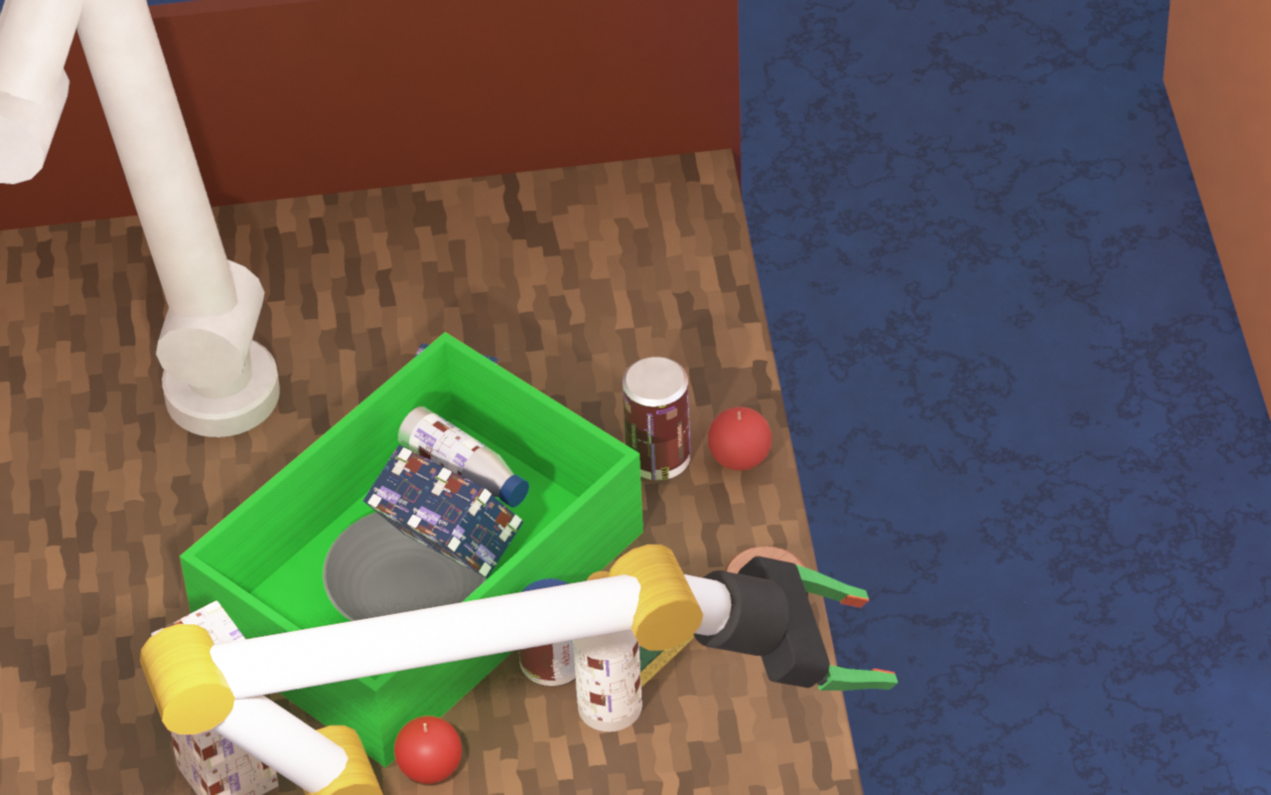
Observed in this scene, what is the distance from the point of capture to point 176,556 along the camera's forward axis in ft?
12.94

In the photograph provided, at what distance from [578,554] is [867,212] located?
1.43m

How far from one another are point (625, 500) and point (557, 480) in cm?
12.4

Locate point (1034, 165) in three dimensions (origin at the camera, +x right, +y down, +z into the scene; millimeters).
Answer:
(532, -310, 5228)

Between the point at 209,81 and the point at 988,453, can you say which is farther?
the point at 988,453

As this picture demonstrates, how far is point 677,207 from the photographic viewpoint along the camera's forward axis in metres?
4.25

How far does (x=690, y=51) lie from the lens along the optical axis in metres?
4.19

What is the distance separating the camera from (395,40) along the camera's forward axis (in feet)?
13.54

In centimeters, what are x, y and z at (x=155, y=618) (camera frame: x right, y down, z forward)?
(-47.7, 22.0, 389.1)

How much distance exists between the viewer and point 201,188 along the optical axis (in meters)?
3.86

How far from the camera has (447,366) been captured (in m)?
3.99

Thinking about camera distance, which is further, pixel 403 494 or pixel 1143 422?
pixel 1143 422

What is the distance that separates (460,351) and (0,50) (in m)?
0.59

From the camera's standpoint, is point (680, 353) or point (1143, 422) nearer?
point (680, 353)

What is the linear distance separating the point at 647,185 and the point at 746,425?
0.42 meters

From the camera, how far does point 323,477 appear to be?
3907 millimetres

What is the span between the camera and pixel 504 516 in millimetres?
3831
